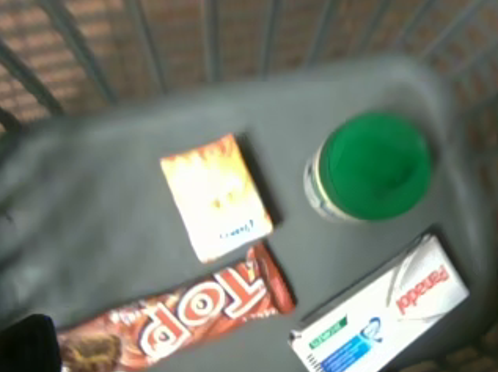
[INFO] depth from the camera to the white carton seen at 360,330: 33.6cm
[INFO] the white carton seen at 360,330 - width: 5.3cm
